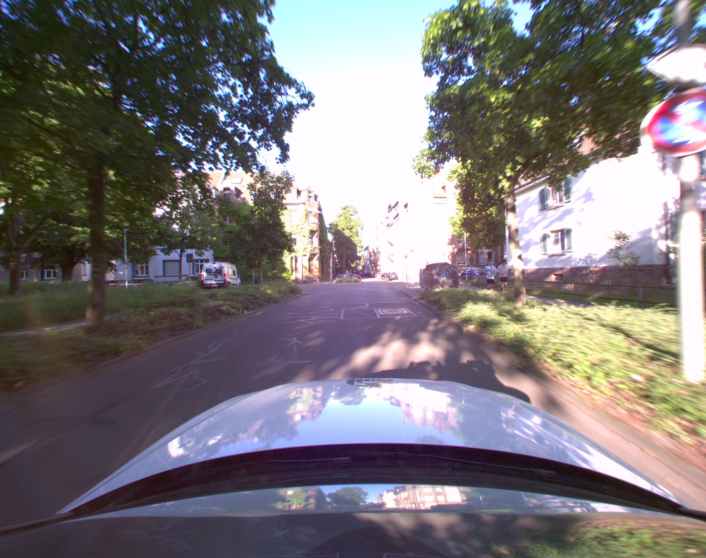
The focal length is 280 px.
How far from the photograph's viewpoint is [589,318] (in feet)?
14.3

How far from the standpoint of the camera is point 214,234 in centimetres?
3009

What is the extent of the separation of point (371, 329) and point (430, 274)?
8.84 meters

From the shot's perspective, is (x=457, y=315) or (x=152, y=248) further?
(x=152, y=248)

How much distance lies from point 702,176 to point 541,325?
14043 millimetres

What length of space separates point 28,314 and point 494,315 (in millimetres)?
13297

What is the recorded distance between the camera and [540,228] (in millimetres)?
17508

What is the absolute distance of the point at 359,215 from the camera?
6420 centimetres

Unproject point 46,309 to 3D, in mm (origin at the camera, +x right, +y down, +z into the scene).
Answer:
(-9781, 966, 9607)

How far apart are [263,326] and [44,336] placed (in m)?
4.51

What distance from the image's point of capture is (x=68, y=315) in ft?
33.2

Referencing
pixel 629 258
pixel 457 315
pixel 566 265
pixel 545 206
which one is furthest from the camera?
pixel 545 206

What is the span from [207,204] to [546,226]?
60.4 ft

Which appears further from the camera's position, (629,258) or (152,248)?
(152,248)

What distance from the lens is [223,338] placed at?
728 cm

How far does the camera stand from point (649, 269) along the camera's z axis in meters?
11.4

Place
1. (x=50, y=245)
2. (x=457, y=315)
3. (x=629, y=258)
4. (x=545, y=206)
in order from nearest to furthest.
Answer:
(x=457, y=315)
(x=629, y=258)
(x=545, y=206)
(x=50, y=245)

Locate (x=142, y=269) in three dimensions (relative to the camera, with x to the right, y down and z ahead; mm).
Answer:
(-31203, -1447, 43844)

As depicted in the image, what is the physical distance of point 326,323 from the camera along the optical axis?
28.9 feet

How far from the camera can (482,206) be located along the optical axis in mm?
10249

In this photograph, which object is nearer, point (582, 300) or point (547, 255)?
point (582, 300)

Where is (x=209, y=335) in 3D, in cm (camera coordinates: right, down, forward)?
(-382, 148, 783)

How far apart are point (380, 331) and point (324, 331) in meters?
1.48
